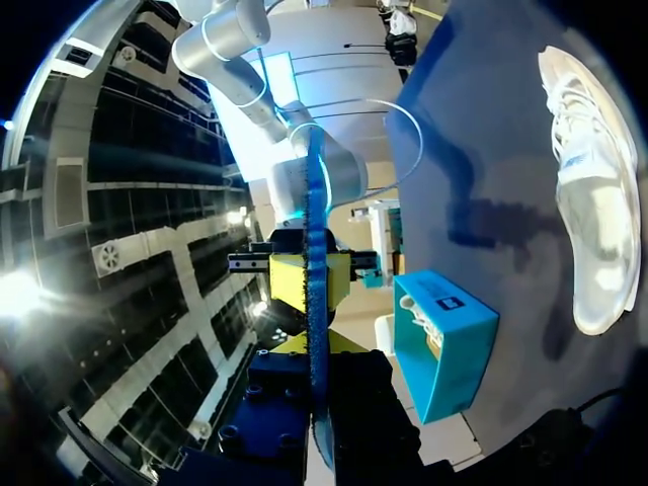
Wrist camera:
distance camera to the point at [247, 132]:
144.0 cm
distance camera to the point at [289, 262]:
11.4 cm
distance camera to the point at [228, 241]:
566.7 cm
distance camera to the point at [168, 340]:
327.3 cm
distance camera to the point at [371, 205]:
184.3 cm
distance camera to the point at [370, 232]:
233.2 cm
